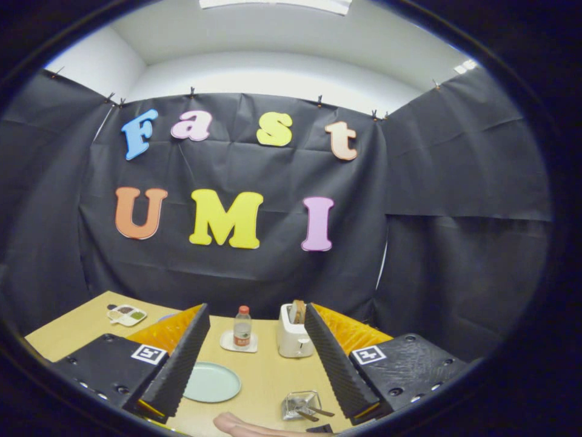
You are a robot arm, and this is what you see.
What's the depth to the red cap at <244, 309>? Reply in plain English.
The red cap at <244, 309> has a depth from the camera of 0.513 meters.

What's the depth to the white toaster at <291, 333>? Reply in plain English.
The white toaster at <291, 333> has a depth from the camera of 0.490 meters.

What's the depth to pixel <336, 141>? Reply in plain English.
Pixel <336, 141> has a depth from the camera of 1.057 meters.

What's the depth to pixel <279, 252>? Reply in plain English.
Pixel <279, 252> has a depth from the camera of 0.926 meters.

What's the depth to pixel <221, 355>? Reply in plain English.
Pixel <221, 355> has a depth from the camera of 0.473 meters.

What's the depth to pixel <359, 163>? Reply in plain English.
Pixel <359, 163> has a depth from the camera of 1.042 meters.

